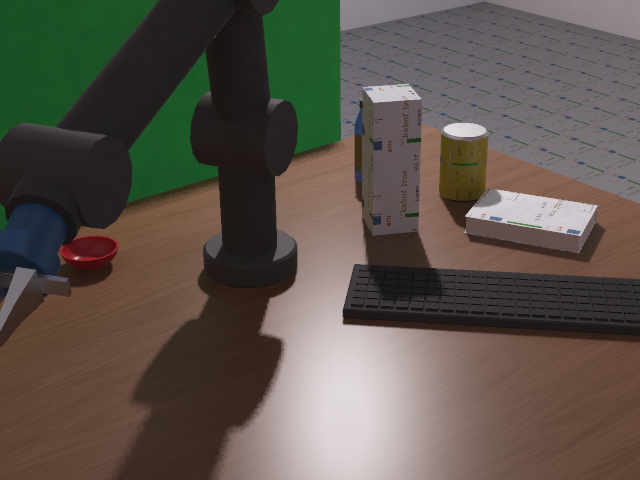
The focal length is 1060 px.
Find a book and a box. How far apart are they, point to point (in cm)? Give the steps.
Book: at (531, 220), depth ≈ 155.0 cm
Box: at (391, 158), depth ≈ 152.6 cm
Gap in the image plane ≈ 22.5 cm
Depth gap = 155.0 - 152.6 = 2.4 cm
Straight-line distance = sqrt(gap in the image plane^2 + depth gap^2) = sqrt(22.5^2 + 2.4^2) = 22.6 cm
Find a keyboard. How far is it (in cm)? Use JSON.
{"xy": [494, 299], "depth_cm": 135.9}
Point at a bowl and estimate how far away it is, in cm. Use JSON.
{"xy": [89, 252], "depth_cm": 152.3}
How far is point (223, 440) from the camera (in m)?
1.125
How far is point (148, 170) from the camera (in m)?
1.981
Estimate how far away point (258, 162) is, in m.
1.356
